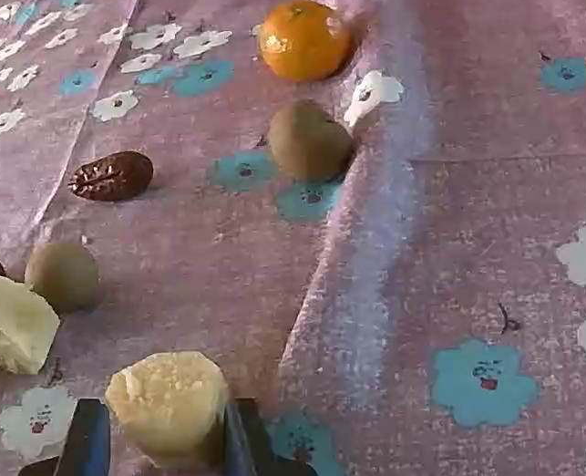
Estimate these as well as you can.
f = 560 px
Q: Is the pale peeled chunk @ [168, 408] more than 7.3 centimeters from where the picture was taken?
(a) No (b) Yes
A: b
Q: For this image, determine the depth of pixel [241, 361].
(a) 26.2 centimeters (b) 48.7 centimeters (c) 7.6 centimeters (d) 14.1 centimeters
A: d
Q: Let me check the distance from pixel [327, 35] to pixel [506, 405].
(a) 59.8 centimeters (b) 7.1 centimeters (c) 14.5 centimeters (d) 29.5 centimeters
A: c
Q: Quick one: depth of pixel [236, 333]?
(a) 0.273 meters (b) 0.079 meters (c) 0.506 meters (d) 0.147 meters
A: d
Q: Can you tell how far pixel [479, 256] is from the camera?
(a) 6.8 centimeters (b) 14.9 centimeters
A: b
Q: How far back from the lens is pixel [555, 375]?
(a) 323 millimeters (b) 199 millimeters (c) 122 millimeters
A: c
